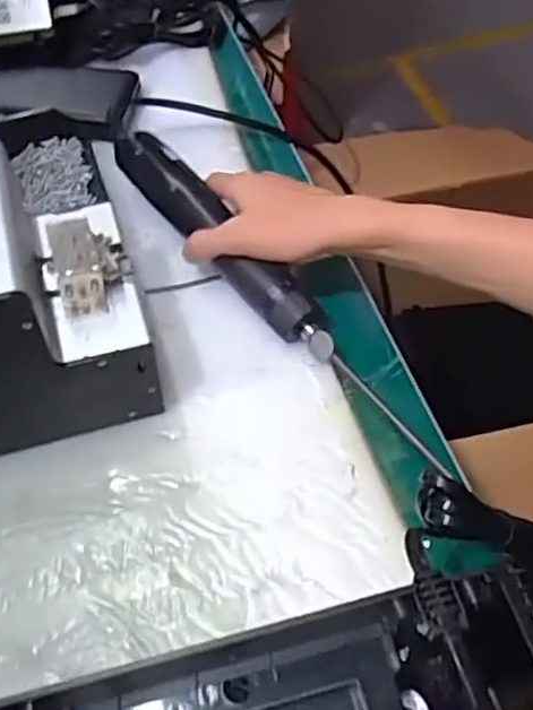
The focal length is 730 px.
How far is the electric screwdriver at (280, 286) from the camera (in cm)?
49.6
